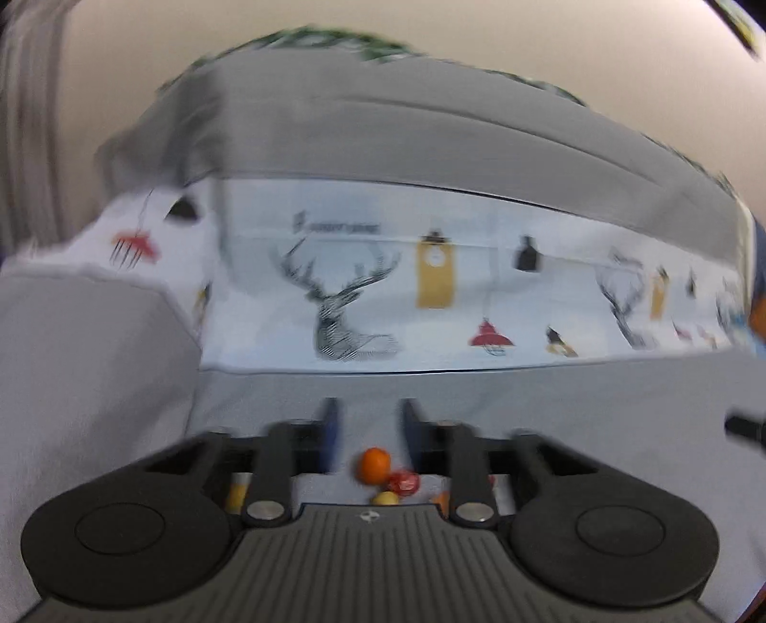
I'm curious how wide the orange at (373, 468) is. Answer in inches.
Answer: 1.2 in
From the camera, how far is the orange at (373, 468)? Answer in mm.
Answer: 323 mm
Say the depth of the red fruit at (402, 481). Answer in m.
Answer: 0.316 m
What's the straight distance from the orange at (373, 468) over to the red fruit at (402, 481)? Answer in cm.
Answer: 3.1 cm
